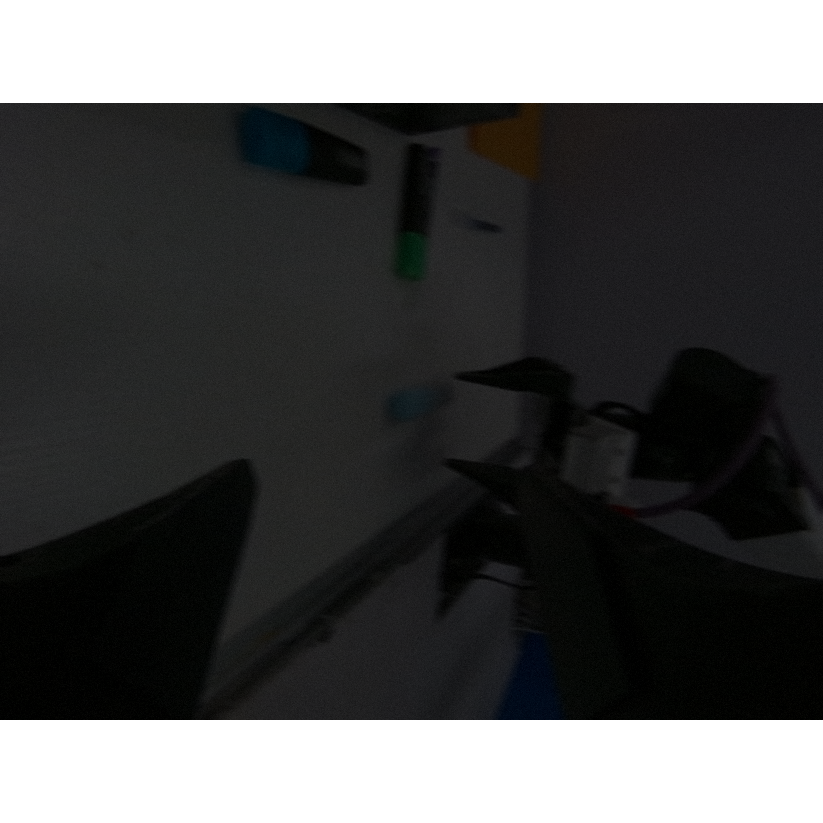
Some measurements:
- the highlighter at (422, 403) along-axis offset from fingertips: 8 inches.
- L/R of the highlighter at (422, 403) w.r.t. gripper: Right.
